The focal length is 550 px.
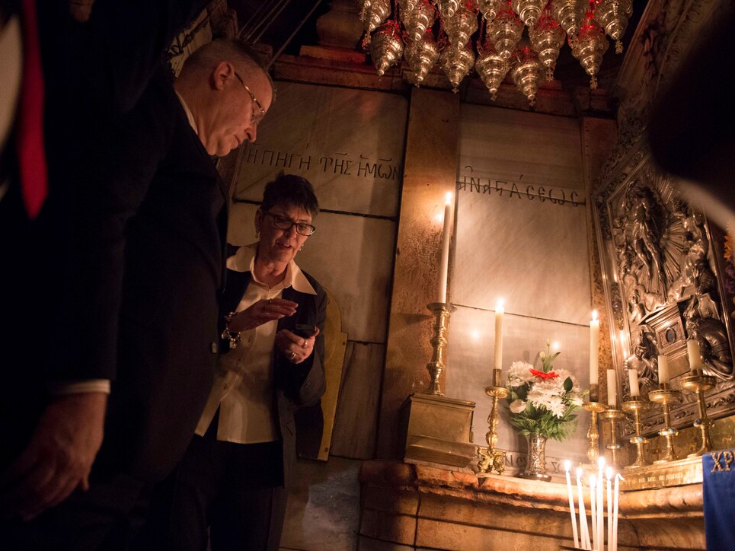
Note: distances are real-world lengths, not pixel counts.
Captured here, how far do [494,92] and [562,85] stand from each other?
54.4 inches

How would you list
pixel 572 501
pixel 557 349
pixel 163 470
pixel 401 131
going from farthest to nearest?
pixel 401 131 → pixel 557 349 → pixel 572 501 → pixel 163 470

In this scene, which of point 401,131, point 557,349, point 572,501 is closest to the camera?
point 572,501

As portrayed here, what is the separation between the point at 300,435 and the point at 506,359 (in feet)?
4.17

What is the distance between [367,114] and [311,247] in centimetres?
115

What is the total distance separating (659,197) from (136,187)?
9.55ft

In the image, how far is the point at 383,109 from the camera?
400 cm

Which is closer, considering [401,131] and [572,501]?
[572,501]

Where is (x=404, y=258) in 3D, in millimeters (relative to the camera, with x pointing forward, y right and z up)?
(3451, 229, 107)

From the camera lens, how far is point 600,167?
3829 mm

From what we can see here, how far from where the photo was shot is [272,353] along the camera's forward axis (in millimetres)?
2050

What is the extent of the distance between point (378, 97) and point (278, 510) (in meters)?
3.01

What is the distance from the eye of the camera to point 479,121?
4.00 m

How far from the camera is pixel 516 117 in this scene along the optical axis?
4.03 m

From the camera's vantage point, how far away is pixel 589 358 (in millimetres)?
3326

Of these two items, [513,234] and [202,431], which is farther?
[513,234]

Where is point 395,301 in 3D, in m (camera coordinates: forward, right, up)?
(3.33, 0.17, -0.16)

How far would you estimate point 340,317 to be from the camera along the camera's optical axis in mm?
3277

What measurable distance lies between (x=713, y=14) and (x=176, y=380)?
2967mm

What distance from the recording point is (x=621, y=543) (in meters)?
2.59

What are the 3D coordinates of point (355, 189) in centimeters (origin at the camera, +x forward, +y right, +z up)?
(372, -8, 58)

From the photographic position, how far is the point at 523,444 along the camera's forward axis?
3.09 meters

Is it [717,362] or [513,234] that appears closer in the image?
[717,362]
